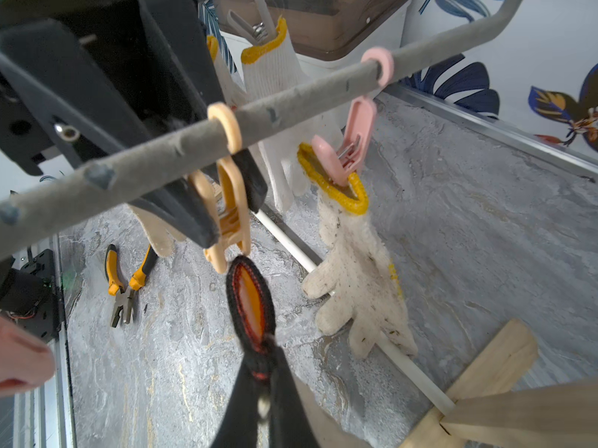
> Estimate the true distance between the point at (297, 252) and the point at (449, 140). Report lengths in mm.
~293 millimeters
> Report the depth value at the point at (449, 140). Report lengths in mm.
~428 millimeters
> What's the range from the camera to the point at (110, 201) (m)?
~0.058 meters
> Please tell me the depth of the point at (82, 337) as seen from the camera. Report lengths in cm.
~36.8 centimeters
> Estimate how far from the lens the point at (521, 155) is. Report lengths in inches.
~15.6 inches
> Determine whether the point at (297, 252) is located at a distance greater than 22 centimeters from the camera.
Yes
